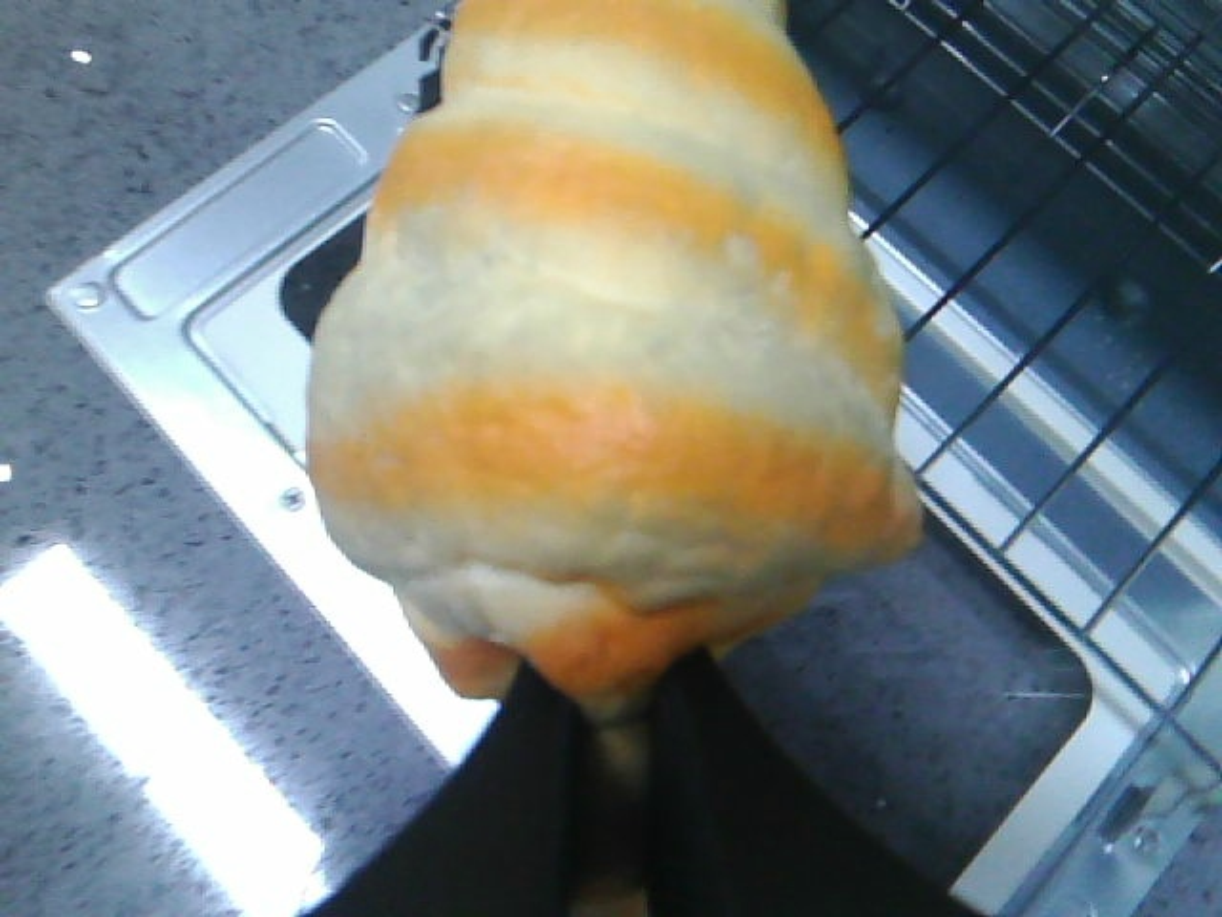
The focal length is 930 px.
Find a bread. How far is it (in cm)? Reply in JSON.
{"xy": [604, 381], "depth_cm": 9.1}
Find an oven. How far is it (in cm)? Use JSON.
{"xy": [1033, 142], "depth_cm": 29.4}
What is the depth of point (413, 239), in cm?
10.1
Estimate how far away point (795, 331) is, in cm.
10.0
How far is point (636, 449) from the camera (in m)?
0.091
